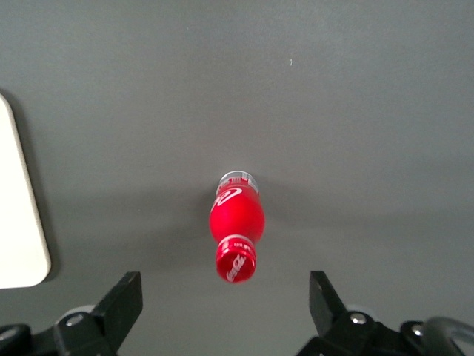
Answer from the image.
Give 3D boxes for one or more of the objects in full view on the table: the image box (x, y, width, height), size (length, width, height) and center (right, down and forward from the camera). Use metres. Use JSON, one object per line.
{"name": "red bottle", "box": [210, 171, 54, 112], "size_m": [0.044, 0.040, 0.176], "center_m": [0.001, 0.025, 0.270]}

